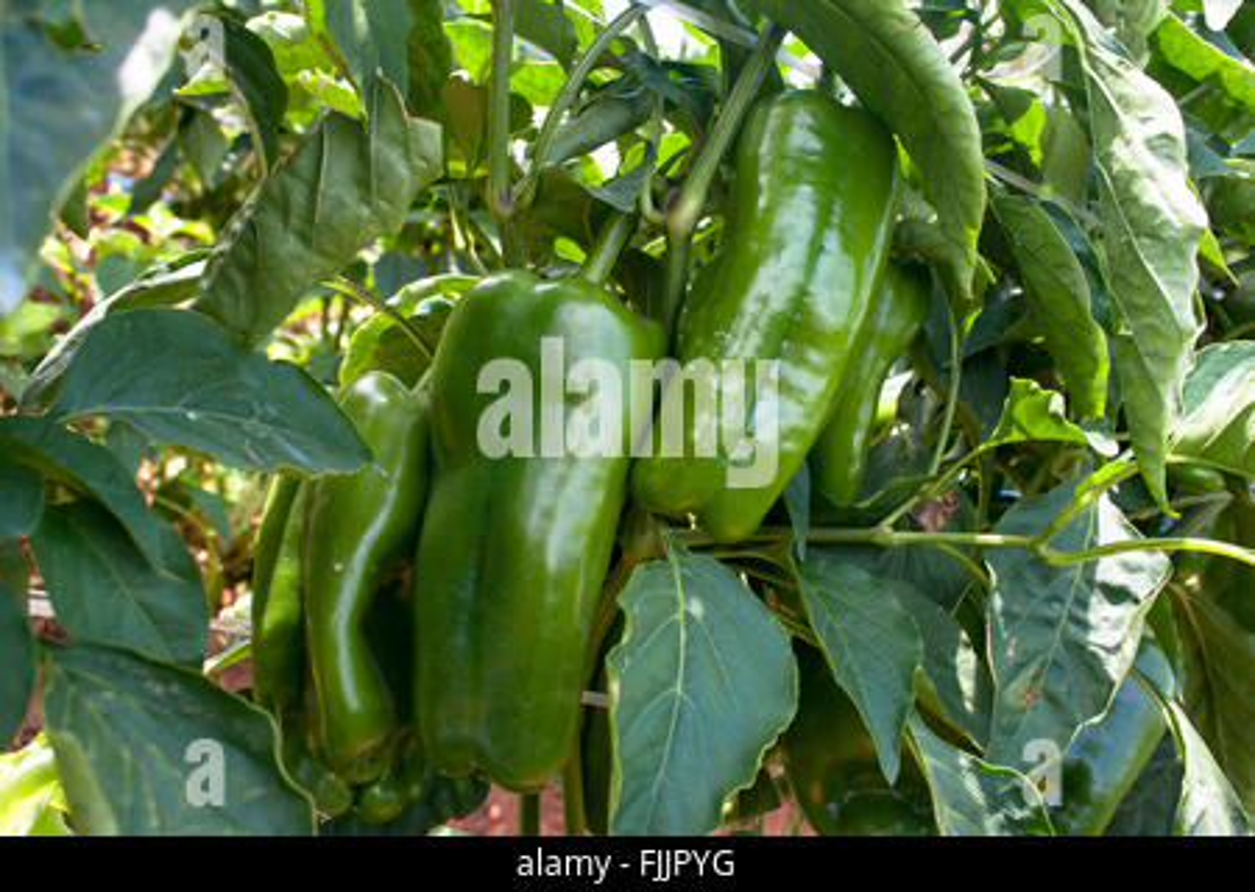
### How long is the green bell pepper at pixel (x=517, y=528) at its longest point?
14.2 cm or so.

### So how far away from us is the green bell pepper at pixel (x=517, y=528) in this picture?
Maybe 48.2 cm.

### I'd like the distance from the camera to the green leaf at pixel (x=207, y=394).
Roughly 45.4 cm from the viewpoint.

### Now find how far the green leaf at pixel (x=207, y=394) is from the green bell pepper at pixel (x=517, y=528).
They're about 9.4 cm apart.

